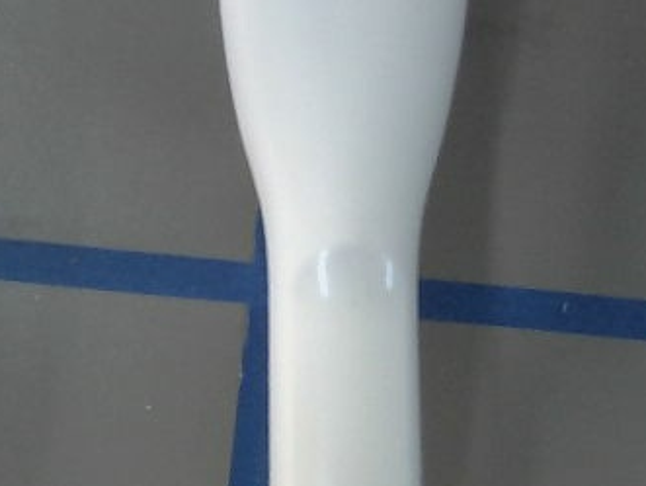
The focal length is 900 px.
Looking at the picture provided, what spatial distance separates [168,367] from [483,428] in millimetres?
77

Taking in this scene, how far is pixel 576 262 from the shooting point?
215 millimetres

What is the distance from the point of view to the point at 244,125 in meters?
0.148

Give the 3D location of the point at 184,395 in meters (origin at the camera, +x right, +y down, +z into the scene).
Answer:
(-0.033, 0.036, 0.209)

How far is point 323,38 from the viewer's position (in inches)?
5.36

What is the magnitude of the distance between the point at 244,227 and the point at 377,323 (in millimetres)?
79

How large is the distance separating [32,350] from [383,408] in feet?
0.349

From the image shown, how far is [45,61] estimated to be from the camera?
19.7cm

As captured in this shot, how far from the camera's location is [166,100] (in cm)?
20.1

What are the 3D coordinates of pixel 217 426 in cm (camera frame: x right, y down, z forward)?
(-2.5, 4.4, 21.1)

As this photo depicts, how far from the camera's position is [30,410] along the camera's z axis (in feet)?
0.677

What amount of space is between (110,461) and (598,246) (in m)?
0.126

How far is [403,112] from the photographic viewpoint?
13.8 cm

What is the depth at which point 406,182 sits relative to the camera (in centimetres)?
13.9

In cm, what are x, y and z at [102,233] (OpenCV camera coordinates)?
(-5.0, -0.2, 20.3)

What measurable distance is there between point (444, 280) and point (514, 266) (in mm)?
17

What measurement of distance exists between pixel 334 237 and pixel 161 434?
9.7 centimetres

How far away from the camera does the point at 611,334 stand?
0.218 m
